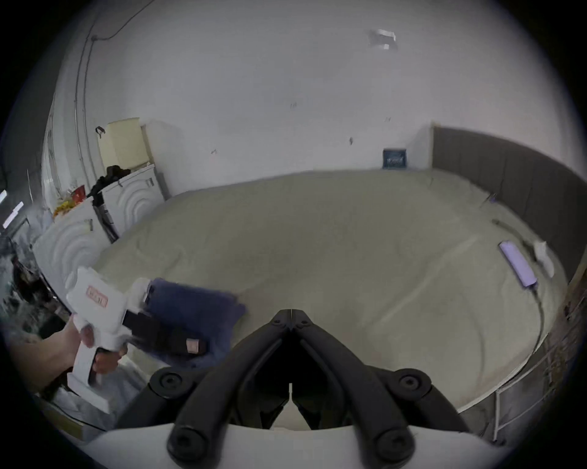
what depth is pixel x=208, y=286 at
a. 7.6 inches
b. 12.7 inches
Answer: b.
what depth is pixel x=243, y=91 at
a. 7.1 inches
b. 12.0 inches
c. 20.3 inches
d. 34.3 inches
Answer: d.
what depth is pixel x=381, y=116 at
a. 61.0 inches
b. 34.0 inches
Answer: b.
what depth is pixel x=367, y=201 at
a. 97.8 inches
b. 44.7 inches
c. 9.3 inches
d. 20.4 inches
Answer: d.
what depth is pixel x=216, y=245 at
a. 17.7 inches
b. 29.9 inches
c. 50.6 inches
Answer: a.
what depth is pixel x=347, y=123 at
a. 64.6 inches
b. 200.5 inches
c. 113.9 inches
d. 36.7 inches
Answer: d.
